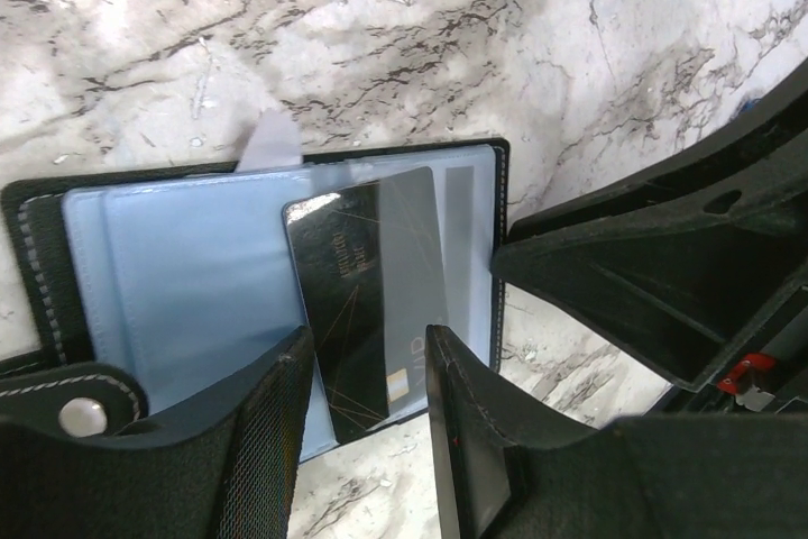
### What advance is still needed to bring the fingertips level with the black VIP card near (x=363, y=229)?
1.2 in

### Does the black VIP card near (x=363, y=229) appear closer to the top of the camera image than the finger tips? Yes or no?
yes

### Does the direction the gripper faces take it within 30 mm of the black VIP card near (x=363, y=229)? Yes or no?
yes

